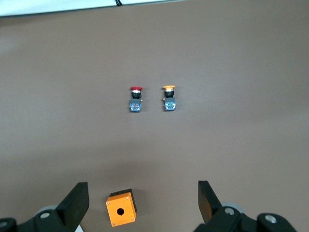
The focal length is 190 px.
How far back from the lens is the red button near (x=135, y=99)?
That's 0.582 m.

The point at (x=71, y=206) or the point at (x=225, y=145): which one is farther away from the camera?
The point at (x=225, y=145) is further away.

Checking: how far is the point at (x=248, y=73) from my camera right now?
Around 0.607 m.

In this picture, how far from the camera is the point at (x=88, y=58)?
0.601 m.

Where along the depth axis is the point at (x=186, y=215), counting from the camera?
It's about 0.614 m away.

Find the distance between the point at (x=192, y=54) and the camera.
I'd estimate 0.604 m.

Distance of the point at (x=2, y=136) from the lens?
Roughly 0.600 m.

